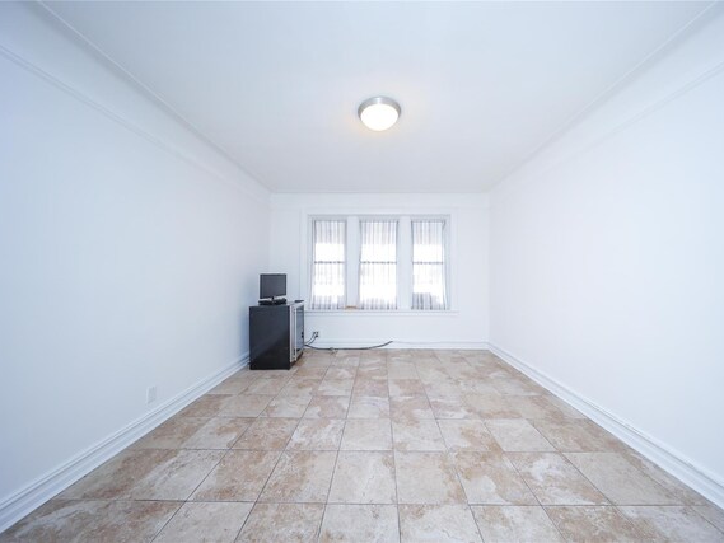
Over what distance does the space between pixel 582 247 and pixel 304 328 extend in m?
3.81

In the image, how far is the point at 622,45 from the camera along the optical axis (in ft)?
4.63

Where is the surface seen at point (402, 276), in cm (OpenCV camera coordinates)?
(74, 9, 442)

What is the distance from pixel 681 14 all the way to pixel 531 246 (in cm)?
210

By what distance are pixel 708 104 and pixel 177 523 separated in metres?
3.62

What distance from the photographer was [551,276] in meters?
2.64

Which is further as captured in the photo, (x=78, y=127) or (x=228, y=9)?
(x=78, y=127)

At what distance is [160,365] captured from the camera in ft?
7.59

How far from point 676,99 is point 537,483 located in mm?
2502

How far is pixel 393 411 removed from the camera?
236 centimetres

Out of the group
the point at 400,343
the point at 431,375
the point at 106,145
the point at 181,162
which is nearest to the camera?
the point at 106,145

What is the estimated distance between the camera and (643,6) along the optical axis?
1204 mm

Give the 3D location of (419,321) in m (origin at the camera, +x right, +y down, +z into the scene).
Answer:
(0.99, 0.83, 4.30)

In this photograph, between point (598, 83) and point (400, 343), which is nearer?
point (598, 83)

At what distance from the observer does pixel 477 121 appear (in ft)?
7.28

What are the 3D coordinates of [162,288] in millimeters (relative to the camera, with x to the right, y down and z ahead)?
(-1659, 142, 2328)

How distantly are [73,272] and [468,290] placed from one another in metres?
4.36

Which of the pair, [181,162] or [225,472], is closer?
[225,472]

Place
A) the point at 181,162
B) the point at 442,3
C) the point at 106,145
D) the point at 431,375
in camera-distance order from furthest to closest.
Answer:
1. the point at 431,375
2. the point at 181,162
3. the point at 106,145
4. the point at 442,3

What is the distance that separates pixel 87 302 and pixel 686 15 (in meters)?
3.75

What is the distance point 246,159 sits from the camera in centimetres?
319

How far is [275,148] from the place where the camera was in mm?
2874

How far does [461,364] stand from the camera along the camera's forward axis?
11.6 ft
